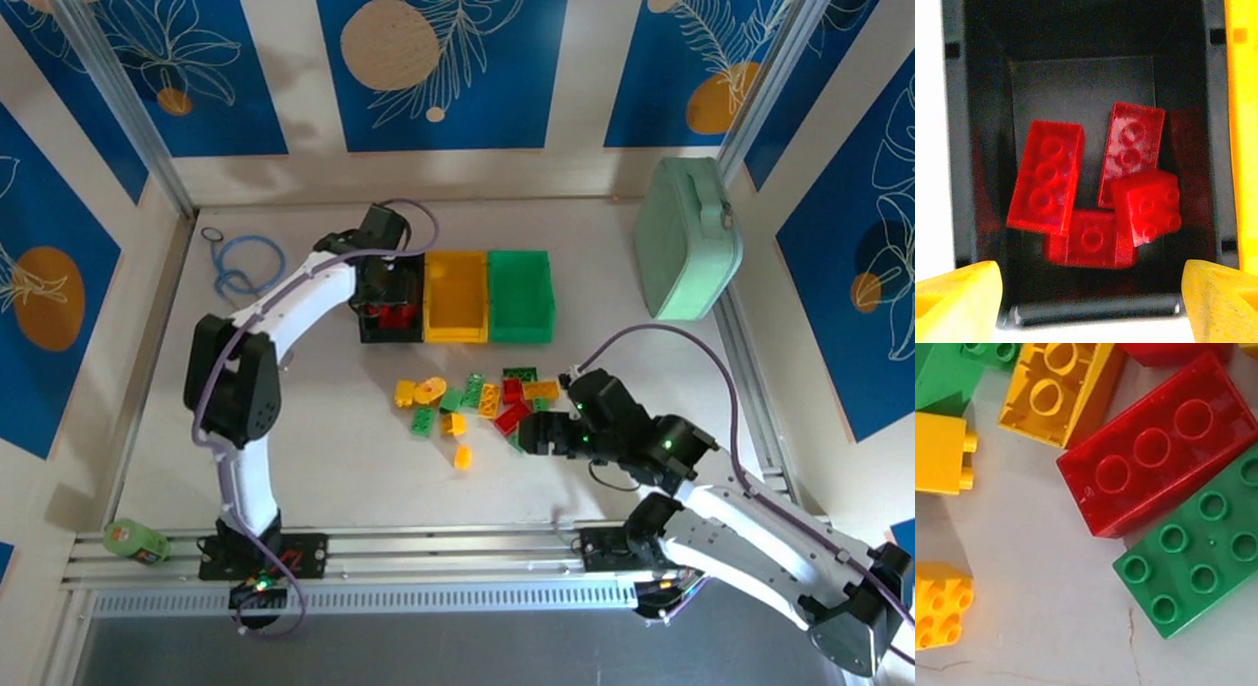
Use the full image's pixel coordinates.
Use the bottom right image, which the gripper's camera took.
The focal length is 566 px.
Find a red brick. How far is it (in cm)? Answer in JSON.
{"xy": [1161, 444], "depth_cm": 18.5}
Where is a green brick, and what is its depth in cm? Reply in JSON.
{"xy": [1223, 542], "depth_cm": 17.5}
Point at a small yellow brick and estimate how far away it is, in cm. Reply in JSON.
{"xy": [922, 604], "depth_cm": 21.9}
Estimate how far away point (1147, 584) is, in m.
0.185
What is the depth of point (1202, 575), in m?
0.176
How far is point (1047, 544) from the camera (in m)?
0.226
